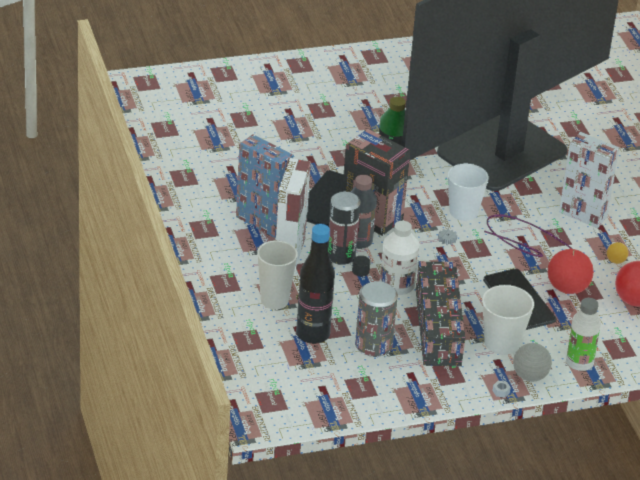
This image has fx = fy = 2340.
| measured depth of the point at (579,358) (m) | 4.05 |
| the point at (242,271) → the ball located at (532,362) length (m) | 0.57 |
| lens-to-ball located at (532,362) distance (m) | 3.99 |
| distance the box located at (383,174) to the cup located at (276,272) (m) | 0.31 |
| the point at (184,429) z distance from camera (m) | 4.08 |
| distance camera to the point at (513,152) (m) | 4.52 |
| the point at (184,429)–the point at (513,152) distance (m) | 0.90 |
| dist the point at (600,222) to the point at (476,222) (m) | 0.23 |
